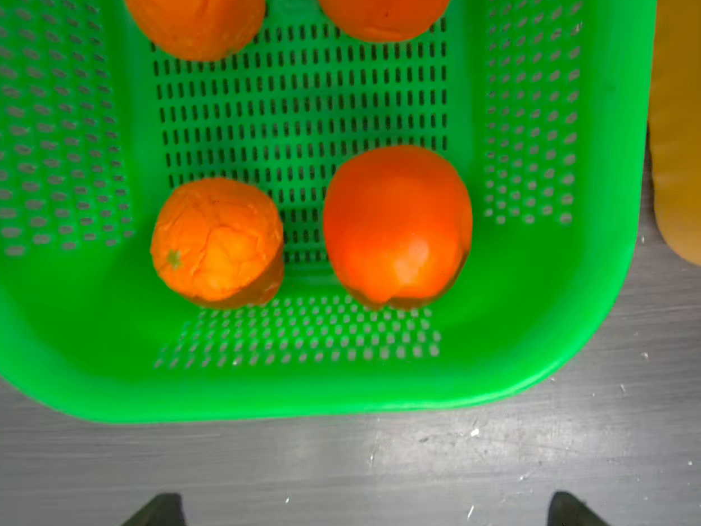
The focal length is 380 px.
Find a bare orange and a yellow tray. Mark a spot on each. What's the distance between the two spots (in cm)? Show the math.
Bare orange: pixel (201, 17), depth ~ 16.7 cm
Yellow tray: pixel (692, 101), depth ~ 17.3 cm
Gap in the image plane ~ 22.6 cm
Depth gap = 17.3 - 16.7 = 0.6 cm
Distance = sqrt(gap in the image plane**2 + depth gap**2) = sqrt(22.6**2 + 0.6**2) = 22.6 cm
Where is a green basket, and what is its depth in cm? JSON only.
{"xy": [55, 125], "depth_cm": 18.1}
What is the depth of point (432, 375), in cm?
15.1
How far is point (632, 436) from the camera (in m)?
0.26
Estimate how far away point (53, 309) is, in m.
0.17
